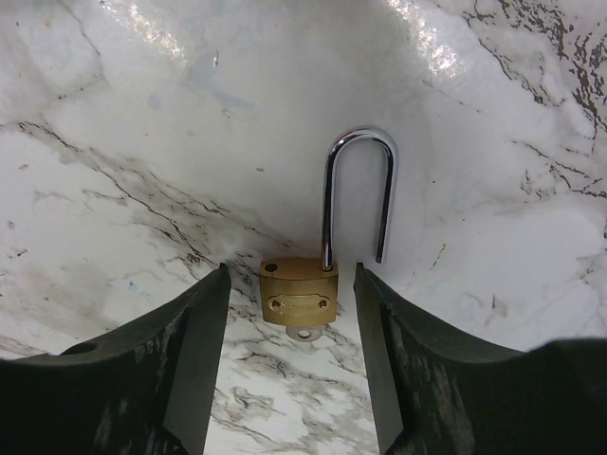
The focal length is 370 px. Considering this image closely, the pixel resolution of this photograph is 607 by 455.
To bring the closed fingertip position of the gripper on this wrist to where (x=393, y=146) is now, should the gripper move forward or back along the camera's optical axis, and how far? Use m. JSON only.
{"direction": "back", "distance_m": 0.031}

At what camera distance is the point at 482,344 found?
75mm

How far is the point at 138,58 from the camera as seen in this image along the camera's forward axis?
0.107 m

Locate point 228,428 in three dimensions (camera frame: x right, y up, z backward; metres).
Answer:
(-0.047, -0.120, -0.223)

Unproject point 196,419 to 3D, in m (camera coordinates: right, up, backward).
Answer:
(-0.031, -0.054, -0.105)

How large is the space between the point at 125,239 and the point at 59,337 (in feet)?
0.260

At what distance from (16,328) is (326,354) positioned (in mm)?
150

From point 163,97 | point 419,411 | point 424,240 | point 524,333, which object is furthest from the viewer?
point 524,333

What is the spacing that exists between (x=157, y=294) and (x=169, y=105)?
84mm

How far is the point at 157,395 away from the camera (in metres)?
0.078

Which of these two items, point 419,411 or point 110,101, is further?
point 110,101

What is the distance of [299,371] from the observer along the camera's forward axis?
0.616ft

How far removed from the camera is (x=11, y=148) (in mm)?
124

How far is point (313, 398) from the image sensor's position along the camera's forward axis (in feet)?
0.660

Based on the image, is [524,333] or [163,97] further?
[524,333]

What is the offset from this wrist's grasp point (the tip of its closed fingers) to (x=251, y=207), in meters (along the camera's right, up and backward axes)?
(-0.013, 0.028, 0.015)

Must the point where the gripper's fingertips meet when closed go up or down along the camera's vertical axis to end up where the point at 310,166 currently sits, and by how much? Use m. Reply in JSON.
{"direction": "up", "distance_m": 0.041}

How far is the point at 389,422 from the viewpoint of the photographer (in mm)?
92

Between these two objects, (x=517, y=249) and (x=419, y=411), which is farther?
(x=517, y=249)

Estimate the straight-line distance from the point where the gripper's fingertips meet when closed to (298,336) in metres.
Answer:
0.032

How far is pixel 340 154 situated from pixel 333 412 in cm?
15.5

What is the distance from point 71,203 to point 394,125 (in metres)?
0.118

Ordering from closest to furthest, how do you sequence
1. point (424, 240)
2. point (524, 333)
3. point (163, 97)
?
point (163, 97) → point (424, 240) → point (524, 333)

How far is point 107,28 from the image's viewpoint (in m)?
0.103

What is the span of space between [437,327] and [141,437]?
0.220 feet

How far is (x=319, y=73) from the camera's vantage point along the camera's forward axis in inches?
4.24

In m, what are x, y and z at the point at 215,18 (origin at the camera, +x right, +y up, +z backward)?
(-0.025, 0.058, -0.101)
